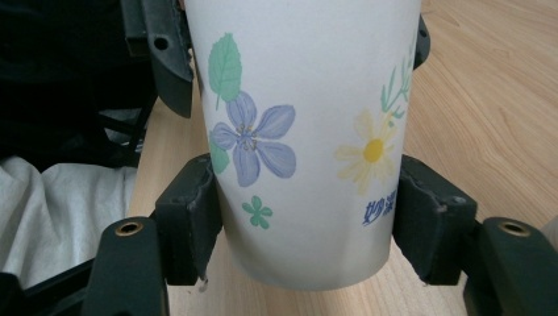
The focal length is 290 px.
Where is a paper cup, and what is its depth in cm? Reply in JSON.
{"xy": [304, 62], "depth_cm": 5.7}
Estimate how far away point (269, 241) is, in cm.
7.5
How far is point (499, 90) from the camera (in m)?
0.27
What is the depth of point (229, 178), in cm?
7.4
